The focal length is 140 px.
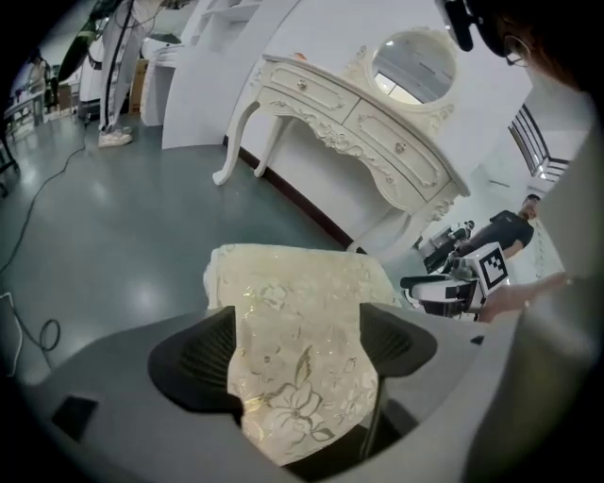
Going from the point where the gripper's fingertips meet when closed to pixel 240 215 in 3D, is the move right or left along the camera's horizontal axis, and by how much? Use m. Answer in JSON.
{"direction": "left", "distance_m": 0.342}

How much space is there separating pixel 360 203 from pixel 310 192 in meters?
0.364

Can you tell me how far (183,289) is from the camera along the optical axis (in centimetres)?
40.0

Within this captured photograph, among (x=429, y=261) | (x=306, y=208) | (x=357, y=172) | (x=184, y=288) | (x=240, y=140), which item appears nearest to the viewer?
(x=184, y=288)

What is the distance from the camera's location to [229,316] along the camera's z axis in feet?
0.241

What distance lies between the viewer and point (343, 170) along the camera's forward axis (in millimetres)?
845

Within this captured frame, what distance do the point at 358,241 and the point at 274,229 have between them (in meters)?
0.600

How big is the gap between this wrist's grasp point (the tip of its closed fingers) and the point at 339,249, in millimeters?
975

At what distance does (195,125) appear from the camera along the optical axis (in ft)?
2.529

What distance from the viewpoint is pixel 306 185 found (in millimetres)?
1003

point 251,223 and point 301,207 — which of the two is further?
point 301,207

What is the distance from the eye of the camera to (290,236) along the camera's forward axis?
85.4 cm

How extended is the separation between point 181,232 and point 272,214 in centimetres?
52.1

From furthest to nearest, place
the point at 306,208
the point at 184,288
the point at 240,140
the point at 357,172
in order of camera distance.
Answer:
the point at 306,208, the point at 357,172, the point at 240,140, the point at 184,288

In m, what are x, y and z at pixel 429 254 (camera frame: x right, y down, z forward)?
(3.270, 0.367, 2.864)

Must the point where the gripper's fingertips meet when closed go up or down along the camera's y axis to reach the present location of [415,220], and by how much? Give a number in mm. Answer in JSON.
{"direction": "up", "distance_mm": 123}

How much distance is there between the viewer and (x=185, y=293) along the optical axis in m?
0.395

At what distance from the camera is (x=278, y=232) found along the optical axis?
0.826 metres

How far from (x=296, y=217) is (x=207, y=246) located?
62.2cm

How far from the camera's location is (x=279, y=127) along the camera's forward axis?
78.6 cm

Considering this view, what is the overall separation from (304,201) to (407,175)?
76.5cm

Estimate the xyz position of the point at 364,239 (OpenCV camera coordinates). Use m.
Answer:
(0.455, -0.004, 0.959)

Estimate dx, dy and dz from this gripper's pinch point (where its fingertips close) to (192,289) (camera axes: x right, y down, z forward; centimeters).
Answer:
(-39.0, 12.1, 30.6)

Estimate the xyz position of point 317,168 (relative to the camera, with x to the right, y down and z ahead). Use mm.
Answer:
(116, -489, 909)

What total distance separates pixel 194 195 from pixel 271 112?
1.866ft

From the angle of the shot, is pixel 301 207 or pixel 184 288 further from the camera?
pixel 301 207

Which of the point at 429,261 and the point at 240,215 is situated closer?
the point at 240,215
